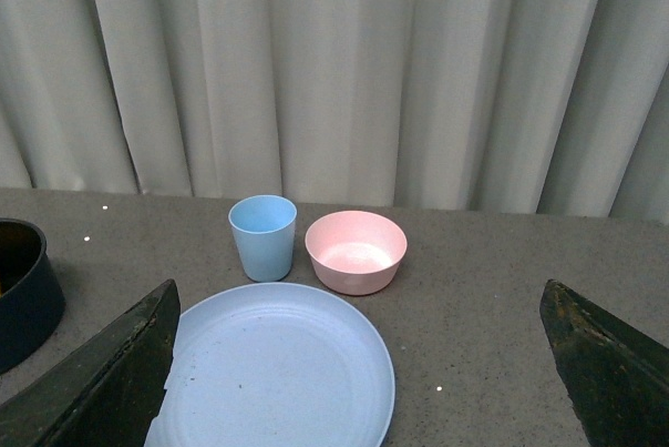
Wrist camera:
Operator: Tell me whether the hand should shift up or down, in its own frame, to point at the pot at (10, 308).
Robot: Down.
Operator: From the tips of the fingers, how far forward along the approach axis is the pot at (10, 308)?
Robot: 22.2 cm.
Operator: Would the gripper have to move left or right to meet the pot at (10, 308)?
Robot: Left.
